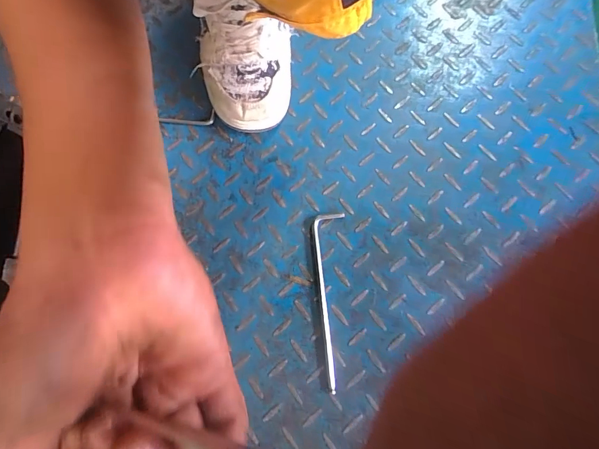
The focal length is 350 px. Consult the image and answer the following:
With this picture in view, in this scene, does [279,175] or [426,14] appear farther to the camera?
[426,14]

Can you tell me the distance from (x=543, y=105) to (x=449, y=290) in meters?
0.254

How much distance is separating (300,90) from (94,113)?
1.072ft

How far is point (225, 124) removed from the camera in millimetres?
427

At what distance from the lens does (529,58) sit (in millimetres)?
475

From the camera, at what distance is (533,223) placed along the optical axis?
396 millimetres

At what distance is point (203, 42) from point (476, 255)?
0.393m

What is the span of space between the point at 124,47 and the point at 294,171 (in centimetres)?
24.4

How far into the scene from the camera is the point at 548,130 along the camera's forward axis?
429 millimetres

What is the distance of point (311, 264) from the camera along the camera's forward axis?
15.05 inches

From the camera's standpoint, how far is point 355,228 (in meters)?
0.392

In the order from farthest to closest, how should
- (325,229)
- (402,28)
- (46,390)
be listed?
(402,28), (325,229), (46,390)

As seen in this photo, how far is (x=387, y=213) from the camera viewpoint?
1.309 ft

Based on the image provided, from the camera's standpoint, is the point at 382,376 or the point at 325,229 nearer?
the point at 382,376

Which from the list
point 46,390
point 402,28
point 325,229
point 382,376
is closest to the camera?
point 46,390

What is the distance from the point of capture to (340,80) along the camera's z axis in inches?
17.62

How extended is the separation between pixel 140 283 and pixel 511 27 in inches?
22.50

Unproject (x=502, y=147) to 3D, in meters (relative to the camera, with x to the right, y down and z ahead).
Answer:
(0.231, -0.088, 0.422)

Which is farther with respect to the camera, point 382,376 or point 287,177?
point 287,177

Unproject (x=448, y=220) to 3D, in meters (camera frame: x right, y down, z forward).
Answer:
(0.161, -0.004, 0.398)

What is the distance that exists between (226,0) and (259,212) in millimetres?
229

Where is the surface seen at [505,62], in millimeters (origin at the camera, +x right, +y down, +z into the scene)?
(260, -206, 469)

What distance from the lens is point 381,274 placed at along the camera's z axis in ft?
1.242
